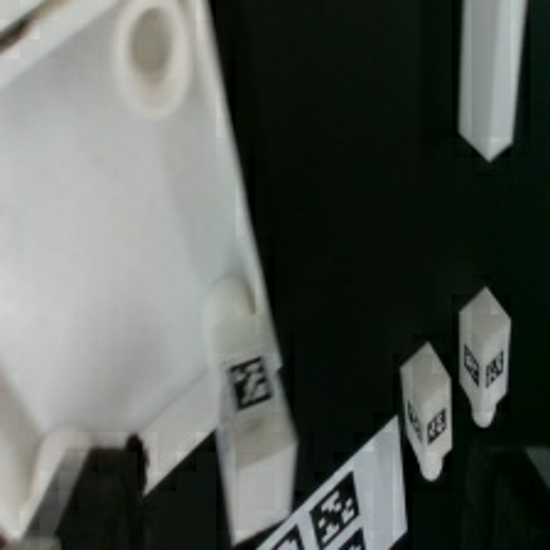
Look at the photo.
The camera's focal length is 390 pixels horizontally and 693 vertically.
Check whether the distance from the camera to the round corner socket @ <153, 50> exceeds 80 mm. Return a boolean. True
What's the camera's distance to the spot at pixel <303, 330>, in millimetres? 303 mm
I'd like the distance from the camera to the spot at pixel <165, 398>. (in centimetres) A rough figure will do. 27 cm
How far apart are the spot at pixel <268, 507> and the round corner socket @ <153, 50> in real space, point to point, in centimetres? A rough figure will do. 14 cm
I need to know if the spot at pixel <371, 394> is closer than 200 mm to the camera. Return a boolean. False
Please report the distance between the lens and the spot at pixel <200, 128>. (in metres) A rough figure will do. 0.22 m
